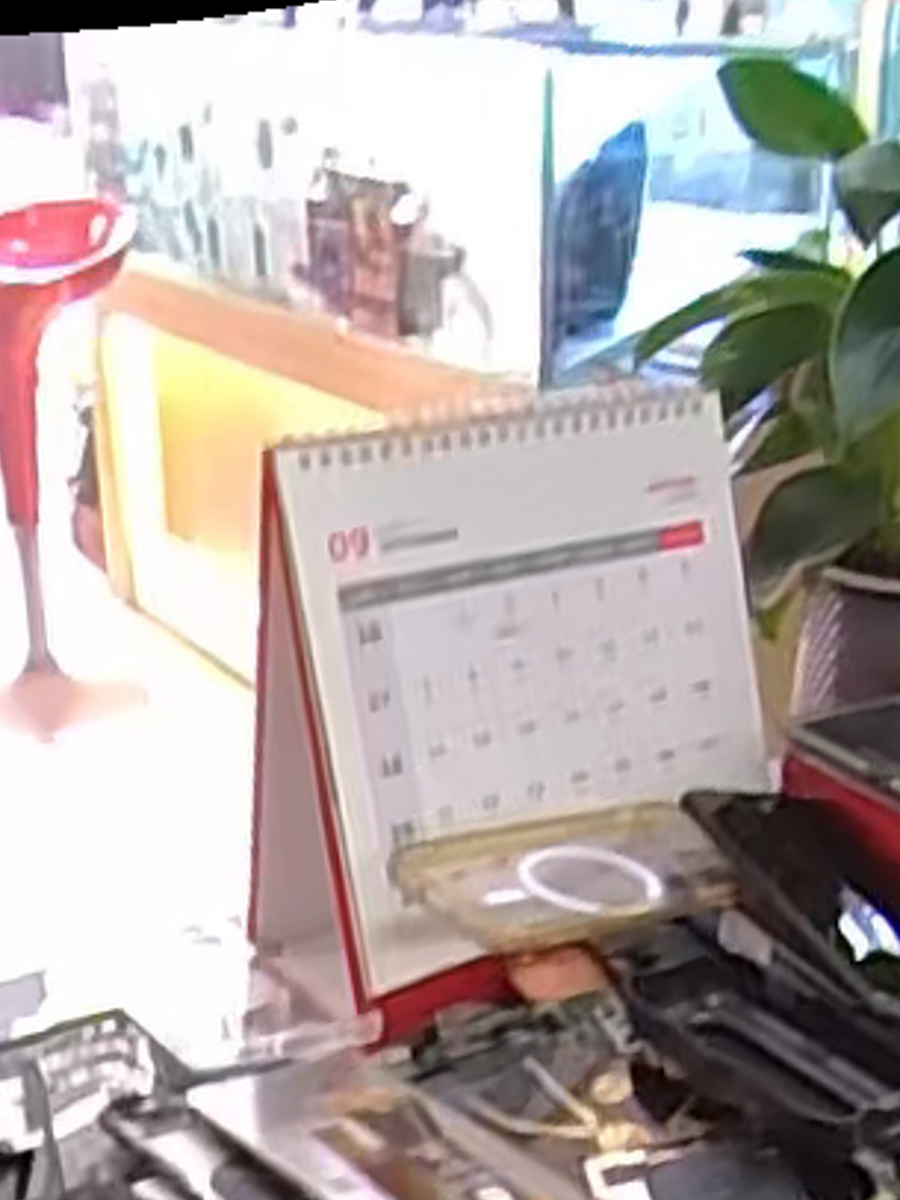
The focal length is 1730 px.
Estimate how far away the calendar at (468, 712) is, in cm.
69.9
